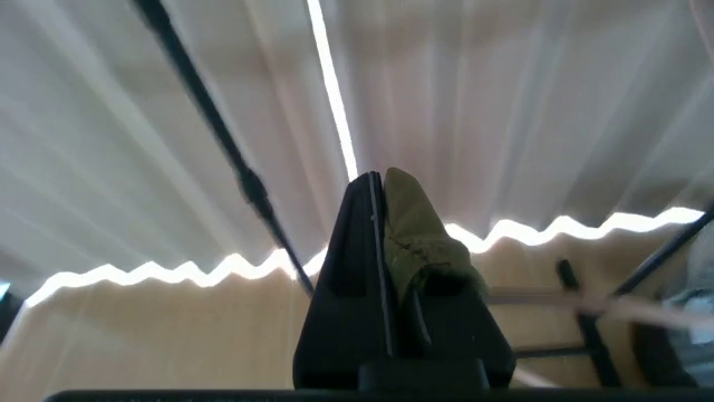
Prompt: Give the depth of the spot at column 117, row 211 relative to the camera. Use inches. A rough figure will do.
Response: 41 in

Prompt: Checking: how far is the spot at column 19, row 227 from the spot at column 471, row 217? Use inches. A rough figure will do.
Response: 55 in

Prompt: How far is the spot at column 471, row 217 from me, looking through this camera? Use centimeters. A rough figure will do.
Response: 110 cm

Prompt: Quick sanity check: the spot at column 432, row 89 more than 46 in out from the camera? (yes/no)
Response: No

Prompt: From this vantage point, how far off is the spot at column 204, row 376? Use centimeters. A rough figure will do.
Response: 113 cm

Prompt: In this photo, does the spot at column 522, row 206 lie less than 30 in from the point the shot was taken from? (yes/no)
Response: No

